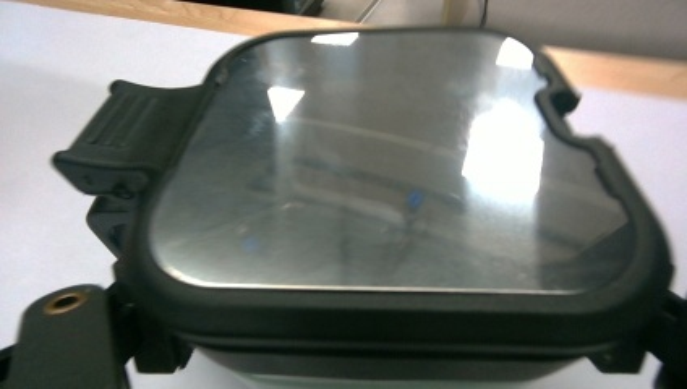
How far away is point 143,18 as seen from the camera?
34.5cm

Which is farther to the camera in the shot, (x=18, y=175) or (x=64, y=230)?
(x=18, y=175)

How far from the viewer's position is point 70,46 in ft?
0.945

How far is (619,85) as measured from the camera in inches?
8.49

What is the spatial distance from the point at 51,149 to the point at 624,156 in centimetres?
30.6

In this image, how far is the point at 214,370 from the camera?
0.116m

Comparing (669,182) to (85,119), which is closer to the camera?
(669,182)

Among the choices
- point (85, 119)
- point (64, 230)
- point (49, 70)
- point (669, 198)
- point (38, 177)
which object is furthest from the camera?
point (49, 70)

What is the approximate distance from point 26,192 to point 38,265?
5.5 cm

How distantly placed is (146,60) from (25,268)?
0.171 meters

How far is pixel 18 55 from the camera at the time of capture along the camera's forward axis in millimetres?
285

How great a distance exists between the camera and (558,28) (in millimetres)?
1397

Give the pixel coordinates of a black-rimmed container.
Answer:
(389, 201)

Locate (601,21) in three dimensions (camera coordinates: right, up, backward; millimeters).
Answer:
(998, 663, -1347)

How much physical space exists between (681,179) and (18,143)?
349mm

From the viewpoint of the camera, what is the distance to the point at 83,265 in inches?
6.06

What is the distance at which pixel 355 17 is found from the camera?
1577 mm

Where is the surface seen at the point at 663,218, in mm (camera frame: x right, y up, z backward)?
(129, -10, -140)
